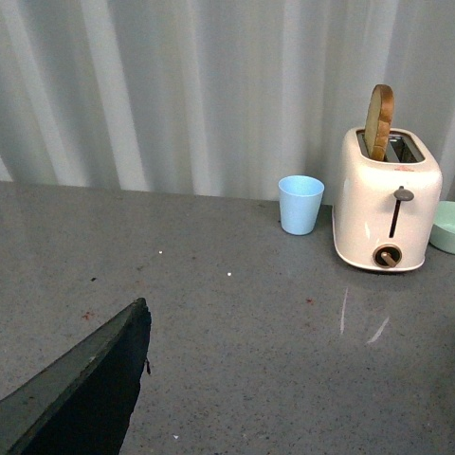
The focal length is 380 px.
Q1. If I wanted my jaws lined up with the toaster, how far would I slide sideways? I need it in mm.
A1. right by 142 mm

